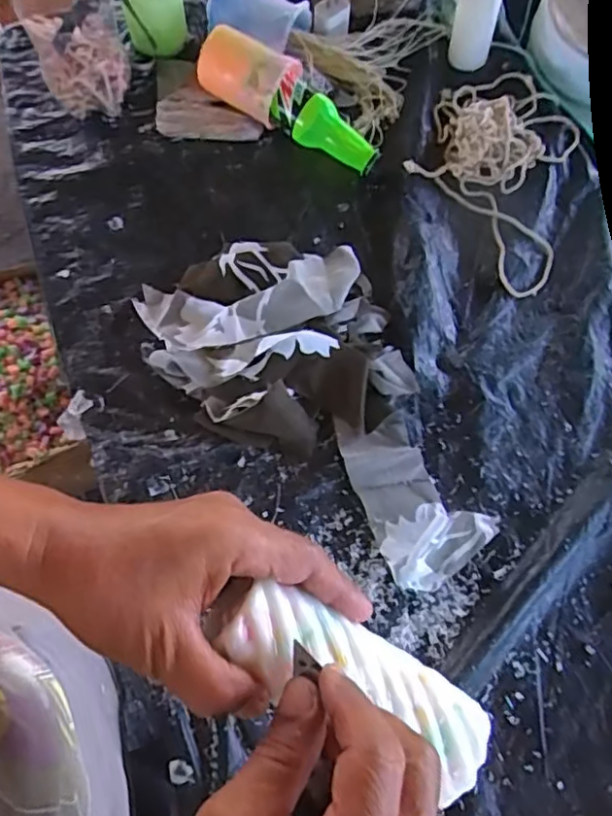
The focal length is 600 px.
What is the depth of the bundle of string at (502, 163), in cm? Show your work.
Edge pixels: (433, 110), (554, 258)
True size ≈ 20.7 cm
Size in pixels = sqrt((554 - 433)^2 + (258 - 110)^2) = 191 px
Depth = focal length * true size / size in pixels = 600 * 20.7 / 191 = 65.0 cm
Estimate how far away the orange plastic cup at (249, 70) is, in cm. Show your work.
Edge pixels: (209, 33), (295, 82)
True size ≈ 11.0 cm
Size in pixels = sqrt((295 - 209)^2 + (82 - 33)^2) = 99 px
Depth = focal length * true size / size in pixels = 600 * 11.0 / 99 = 66.7 cm
